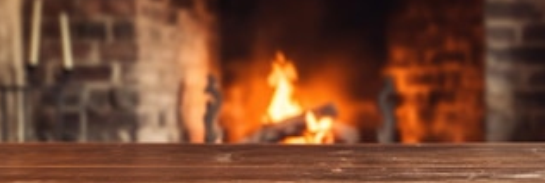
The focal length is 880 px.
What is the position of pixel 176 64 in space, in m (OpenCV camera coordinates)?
(-0.48, -0.13, 4.44)

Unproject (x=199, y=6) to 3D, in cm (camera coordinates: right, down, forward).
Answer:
(-38, -44, 461)

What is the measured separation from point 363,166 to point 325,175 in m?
0.14

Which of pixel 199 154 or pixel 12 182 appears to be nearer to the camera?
pixel 12 182

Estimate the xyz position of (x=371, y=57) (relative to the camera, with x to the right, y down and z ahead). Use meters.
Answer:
(0.54, -0.18, 4.78)

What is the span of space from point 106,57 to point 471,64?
177 centimetres

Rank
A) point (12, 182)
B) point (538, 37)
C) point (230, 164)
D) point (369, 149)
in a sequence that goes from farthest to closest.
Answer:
point (538, 37) → point (369, 149) → point (230, 164) → point (12, 182)

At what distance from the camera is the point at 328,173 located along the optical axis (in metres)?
1.27

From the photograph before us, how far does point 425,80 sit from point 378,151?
2.95 meters

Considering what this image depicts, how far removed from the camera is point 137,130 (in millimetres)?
4139

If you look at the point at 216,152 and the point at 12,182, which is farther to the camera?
the point at 216,152

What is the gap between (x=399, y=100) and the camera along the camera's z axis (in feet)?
15.4

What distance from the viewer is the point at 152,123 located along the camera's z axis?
4.24m

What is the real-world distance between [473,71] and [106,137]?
180 centimetres

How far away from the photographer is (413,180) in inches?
46.4

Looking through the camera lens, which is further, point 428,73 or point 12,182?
point 428,73

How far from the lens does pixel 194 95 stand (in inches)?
181

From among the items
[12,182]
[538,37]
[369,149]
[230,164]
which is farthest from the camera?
[538,37]

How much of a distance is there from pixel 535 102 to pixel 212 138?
1.56 m

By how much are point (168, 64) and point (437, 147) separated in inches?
109

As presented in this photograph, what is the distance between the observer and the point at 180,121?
4409 mm

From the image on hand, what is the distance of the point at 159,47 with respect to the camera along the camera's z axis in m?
4.30

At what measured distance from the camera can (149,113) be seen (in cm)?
422
